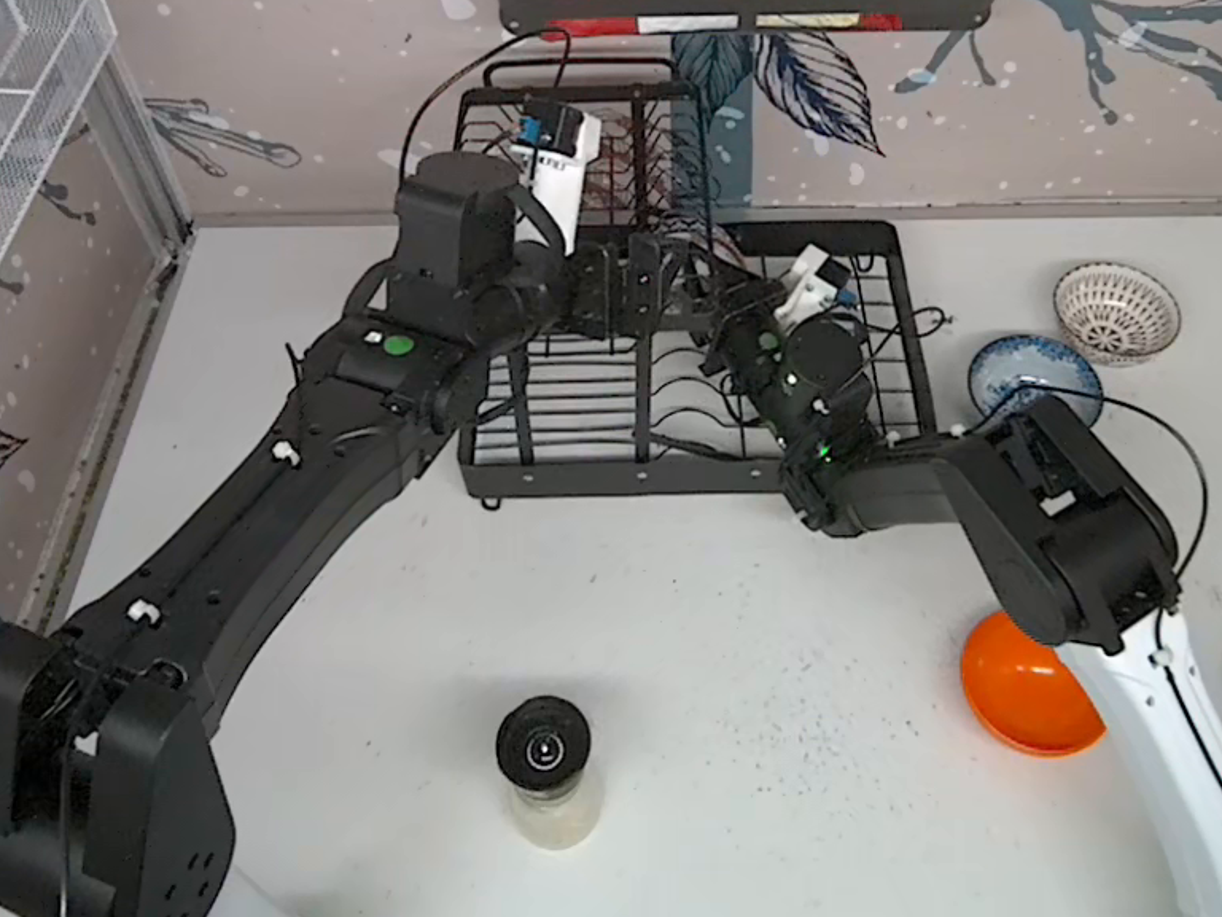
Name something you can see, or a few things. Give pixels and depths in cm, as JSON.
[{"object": "white brown lattice bowl", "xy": [1119, 314], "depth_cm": 113.4}, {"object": "black lid jar", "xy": [543, 742], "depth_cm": 76.1}]
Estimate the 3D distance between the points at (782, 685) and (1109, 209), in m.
0.690
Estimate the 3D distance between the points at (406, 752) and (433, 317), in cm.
40.9
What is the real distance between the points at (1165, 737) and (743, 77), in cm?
74.1
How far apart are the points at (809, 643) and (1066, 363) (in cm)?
36.0
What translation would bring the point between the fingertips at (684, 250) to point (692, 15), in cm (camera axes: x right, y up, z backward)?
0.5, 18.4, 9.3
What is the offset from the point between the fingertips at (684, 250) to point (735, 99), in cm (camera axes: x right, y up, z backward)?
5.6, 16.6, -17.7
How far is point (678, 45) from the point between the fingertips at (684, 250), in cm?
25.0
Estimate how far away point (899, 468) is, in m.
0.783
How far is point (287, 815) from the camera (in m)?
0.855
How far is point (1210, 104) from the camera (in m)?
1.200
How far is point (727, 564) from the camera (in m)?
0.970
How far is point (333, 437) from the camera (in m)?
0.552
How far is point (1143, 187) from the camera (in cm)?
127.2
